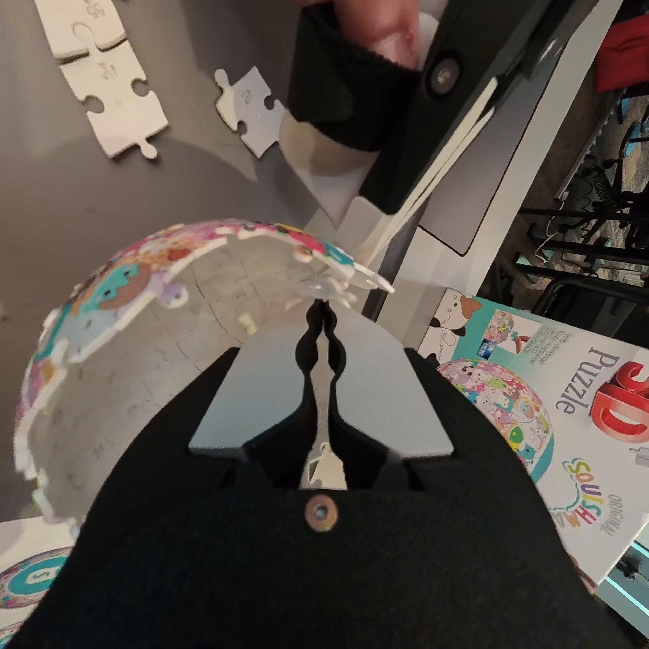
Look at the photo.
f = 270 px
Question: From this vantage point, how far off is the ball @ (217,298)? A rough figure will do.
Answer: 14 centimetres

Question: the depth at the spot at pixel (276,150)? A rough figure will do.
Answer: 15 centimetres

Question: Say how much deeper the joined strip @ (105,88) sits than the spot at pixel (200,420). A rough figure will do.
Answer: 3 centimetres

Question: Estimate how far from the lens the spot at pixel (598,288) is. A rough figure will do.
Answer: 111 centimetres

